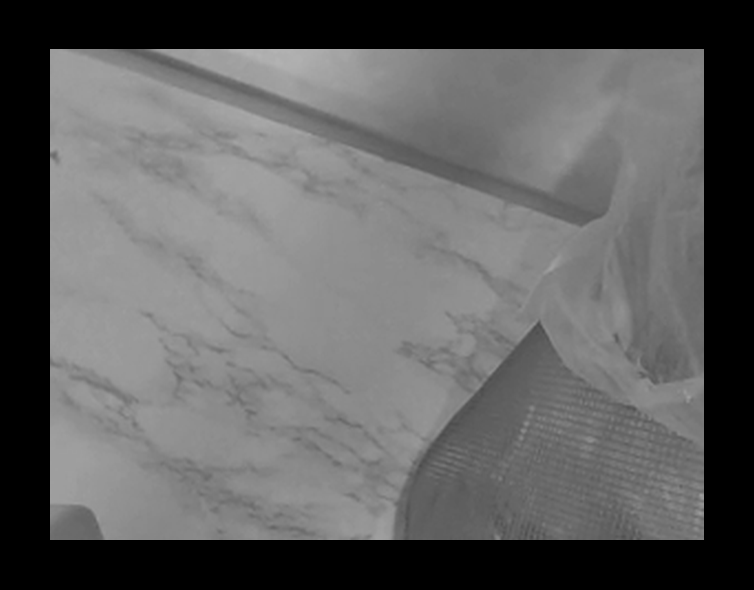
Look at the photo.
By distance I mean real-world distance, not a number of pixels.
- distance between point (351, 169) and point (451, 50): 11 cm
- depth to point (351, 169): 63 cm
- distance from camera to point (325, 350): 53 cm
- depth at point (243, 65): 63 cm
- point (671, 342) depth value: 27 cm
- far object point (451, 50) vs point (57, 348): point (451, 50)
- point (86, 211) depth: 51 cm
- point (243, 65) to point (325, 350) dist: 23 cm
